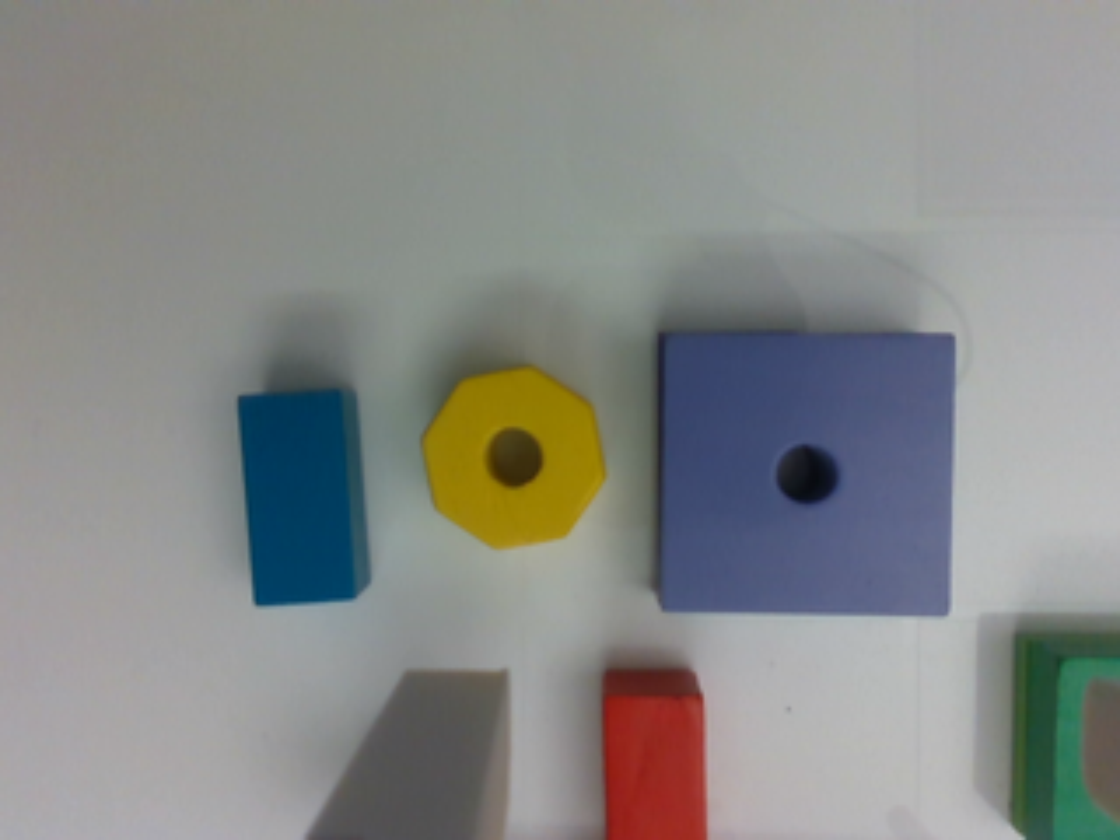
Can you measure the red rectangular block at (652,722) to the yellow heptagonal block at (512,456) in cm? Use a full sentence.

The direct distance between the red rectangular block at (652,722) and the yellow heptagonal block at (512,456) works out to 8.6 cm.

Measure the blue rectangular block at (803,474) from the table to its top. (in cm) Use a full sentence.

The blue rectangular block at (803,474) rises 2.9 cm from the table.

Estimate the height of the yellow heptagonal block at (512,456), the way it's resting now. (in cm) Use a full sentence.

In this pose, the height of the yellow heptagonal block at (512,456) is 2.9 cm.

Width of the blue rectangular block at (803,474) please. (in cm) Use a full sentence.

The physical width of the blue rectangular block at (803,474) comes out to 7.9 cm.

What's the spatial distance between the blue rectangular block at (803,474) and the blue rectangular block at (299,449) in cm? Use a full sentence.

The segment joining the blue rectangular block at (803,474) and the blue rectangular block at (299,449) has a length of 14.6 cm.

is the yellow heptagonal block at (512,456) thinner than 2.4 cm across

no

